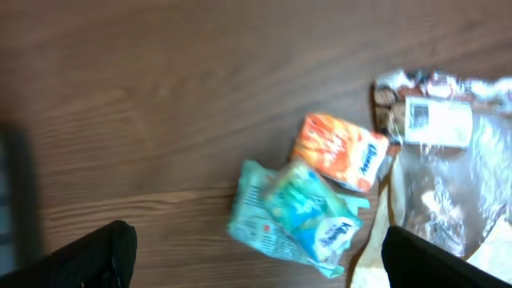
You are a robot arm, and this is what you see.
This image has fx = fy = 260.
Still short of the teal pack at pixel column 296, row 212 after the jaws advance 4 cm straight ahead?
Options: No | Yes
-> Yes
Work out how far the gripper fingertips are from the orange pack at pixel column 340, row 152.
Options: 63.8 cm | 31.9 cm | 16.0 cm | 127.3 cm
-> 16.0 cm
If the jaws kept going straight ahead, would they pass within 4.8 cm of the teal pack at pixel column 296, row 212?
Options: Yes | No
-> No
